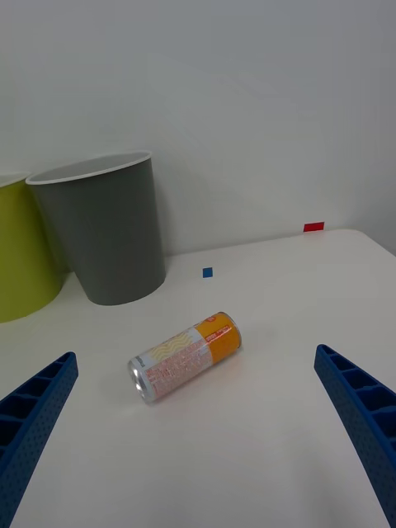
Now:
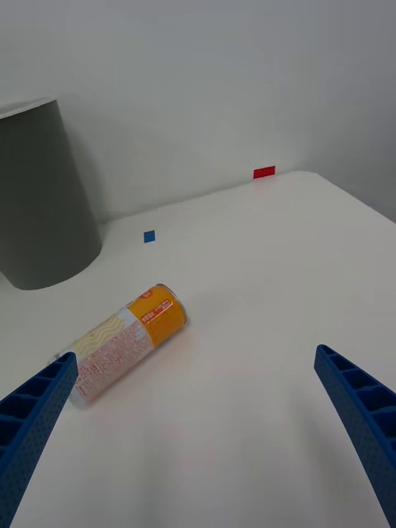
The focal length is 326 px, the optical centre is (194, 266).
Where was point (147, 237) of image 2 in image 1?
[205, 273]
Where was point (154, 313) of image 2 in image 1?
[216, 334]
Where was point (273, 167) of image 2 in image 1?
[322, 223]
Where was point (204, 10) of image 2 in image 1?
[275, 94]
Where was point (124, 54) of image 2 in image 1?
[205, 124]
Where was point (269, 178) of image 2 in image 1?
[318, 232]
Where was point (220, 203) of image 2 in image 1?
[272, 250]
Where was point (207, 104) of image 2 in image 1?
[269, 166]
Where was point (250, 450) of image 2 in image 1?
[290, 454]
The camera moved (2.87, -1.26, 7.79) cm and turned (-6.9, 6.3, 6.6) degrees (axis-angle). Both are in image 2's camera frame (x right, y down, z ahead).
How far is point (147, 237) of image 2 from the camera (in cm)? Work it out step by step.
Same point in image 1: (205, 273)
Lens distortion: small
Without the rotation = (205, 273) rotated by (6.9, -6.3, -6.6) degrees = (168, 234)
Shift in x = 168 - 147 = 21 px
Pixels from centre = 168 - 194 = -26 px
Depth = (focal length * move right - pixels from centre * move ahead) / shift = (326 * 2.87 - (-26) * 7.79) / 21 = (935.62 - (-202.54)) / 21 = 1138.16 / 21 = 54.2 cm
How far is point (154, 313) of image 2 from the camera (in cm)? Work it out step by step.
Same point in image 1: (216, 334)
Lens distortion: small
Without the rotation = (216, 334) rotated by (6.9, -6.3, -6.6) degrees = (185, 293)
Shift in x = 185 - 154 = 31 px
Pixels from centre = 185 - 194 = -9 px
Depth = (focal length * move right - pixels from centre * move ahead) / shift = (326 * 2.87 - (-9) * 7.79) / 31 = (935.62 - (-70.11)) / 31 = 1005.73 / 31 = 32.4 cm
